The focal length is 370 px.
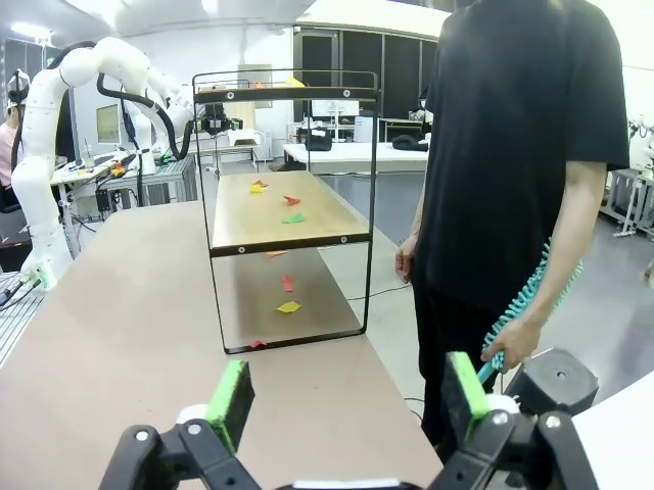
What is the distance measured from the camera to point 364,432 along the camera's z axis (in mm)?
359

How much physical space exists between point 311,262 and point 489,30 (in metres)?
0.543

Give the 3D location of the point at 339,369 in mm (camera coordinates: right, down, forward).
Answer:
(30, 143, 454)

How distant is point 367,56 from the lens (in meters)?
3.849

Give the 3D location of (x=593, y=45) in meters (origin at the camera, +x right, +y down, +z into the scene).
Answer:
(0.388, -0.294, 0.352)

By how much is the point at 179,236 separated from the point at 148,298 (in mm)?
303

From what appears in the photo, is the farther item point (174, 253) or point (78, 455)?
point (174, 253)

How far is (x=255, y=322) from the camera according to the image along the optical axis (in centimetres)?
56.4

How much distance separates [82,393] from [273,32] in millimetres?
4542

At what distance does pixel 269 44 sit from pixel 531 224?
436.8 centimetres

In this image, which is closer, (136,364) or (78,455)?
(78,455)

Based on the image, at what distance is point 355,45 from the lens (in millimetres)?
3779

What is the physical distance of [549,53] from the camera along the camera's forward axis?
40.7 centimetres

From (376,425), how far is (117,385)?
0.344m

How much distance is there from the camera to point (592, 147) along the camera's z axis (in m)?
0.404

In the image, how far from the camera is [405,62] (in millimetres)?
3860

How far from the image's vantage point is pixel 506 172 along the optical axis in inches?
20.79

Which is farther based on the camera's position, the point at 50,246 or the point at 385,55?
the point at 385,55

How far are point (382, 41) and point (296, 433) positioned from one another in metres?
4.392

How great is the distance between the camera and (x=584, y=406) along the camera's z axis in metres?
0.906

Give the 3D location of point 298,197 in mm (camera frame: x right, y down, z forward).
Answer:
(-27, -91, 580)

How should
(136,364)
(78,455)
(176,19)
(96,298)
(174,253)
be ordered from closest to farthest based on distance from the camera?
1. (78,455)
2. (136,364)
3. (96,298)
4. (174,253)
5. (176,19)

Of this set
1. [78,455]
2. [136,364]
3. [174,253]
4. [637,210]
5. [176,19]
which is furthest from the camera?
[176,19]
